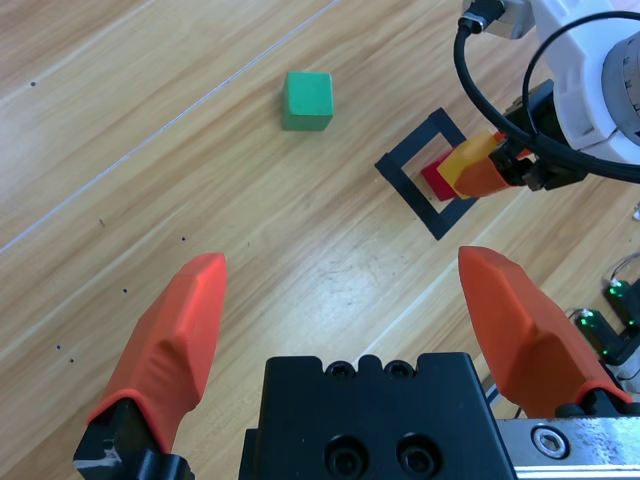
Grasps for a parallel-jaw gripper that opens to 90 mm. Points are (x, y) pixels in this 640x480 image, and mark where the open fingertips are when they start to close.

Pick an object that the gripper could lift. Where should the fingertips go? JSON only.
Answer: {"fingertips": [[270, 107], [335, 108]]}

